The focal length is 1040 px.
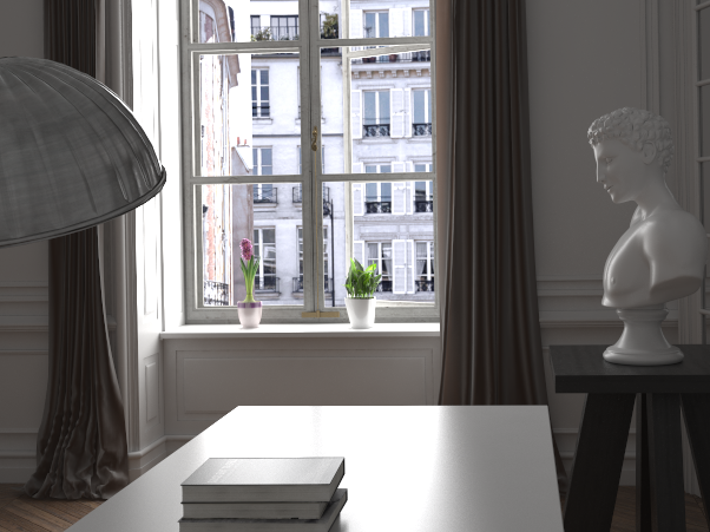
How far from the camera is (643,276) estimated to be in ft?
11.7

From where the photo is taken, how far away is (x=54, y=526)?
4566 millimetres

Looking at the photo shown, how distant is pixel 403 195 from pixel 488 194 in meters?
3.81

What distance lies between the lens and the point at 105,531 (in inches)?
76.7

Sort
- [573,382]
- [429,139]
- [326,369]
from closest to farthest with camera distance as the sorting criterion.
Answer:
[573,382], [326,369], [429,139]

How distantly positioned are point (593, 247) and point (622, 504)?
117cm

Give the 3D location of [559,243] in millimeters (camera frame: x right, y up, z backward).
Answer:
(965, 105, -4861)

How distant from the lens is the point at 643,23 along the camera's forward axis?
15.5 feet

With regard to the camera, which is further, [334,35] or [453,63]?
[334,35]

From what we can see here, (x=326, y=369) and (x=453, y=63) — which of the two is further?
(x=326, y=369)

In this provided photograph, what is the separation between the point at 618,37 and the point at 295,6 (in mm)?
4279

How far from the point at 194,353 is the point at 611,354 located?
2.54 metres

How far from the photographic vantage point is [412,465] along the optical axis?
2340mm

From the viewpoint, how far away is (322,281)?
5.72 metres

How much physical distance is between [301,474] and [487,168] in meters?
3.05

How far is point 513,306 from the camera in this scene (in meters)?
4.82

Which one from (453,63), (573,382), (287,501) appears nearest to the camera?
(287,501)

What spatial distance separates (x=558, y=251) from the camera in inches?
191

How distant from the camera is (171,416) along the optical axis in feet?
18.3

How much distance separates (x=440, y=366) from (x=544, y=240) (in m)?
0.91

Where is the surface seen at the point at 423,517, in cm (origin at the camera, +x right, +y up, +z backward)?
(13, -46, -195)

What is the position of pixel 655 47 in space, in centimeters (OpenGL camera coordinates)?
(140, 102, -472)

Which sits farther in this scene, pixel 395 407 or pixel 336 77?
pixel 336 77
